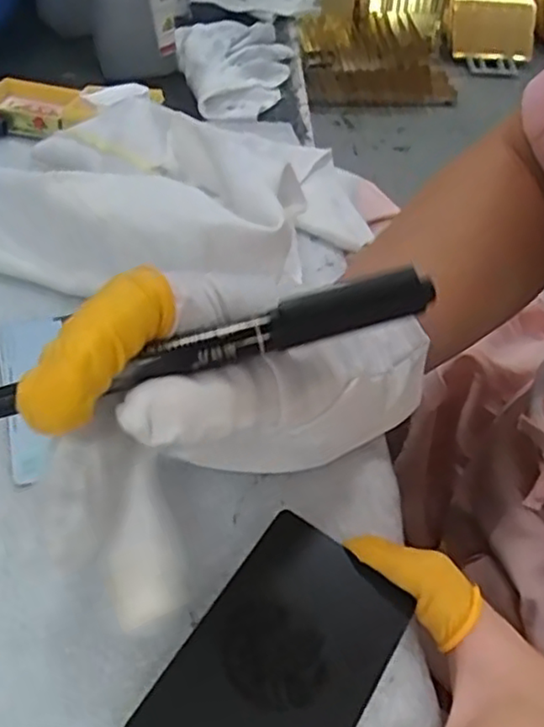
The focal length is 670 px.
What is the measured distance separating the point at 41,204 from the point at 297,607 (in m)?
0.218

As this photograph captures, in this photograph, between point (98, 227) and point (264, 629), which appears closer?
point (264, 629)

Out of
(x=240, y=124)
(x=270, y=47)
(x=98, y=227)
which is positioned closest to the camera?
(x=98, y=227)

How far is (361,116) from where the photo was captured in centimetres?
204.5

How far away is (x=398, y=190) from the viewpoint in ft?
6.212

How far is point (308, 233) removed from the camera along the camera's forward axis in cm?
36.2

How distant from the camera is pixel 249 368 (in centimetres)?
18.2

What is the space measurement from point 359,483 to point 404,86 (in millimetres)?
2100

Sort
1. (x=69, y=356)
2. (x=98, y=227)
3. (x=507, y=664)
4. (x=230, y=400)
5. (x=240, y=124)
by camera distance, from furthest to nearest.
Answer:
(x=240, y=124) > (x=98, y=227) > (x=507, y=664) > (x=230, y=400) > (x=69, y=356)

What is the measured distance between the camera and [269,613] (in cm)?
20.7

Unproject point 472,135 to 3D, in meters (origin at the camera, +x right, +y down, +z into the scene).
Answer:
(0.602, -0.681, 2.055)

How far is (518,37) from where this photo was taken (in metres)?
2.201

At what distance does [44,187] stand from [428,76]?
2082 mm

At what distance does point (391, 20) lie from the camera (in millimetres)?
2250

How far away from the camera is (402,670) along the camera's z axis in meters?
0.208

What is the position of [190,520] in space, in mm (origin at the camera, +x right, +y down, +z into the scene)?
(-29, 56, 236)

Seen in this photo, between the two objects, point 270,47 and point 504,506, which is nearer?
point 504,506

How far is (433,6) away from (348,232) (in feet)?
7.446

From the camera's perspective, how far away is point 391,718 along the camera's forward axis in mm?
197

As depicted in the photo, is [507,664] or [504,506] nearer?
[507,664]

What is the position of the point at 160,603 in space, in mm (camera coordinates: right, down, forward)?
(-30, 64, 178)

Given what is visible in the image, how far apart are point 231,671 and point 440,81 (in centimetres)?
223.8

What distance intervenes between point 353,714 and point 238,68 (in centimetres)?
42.3
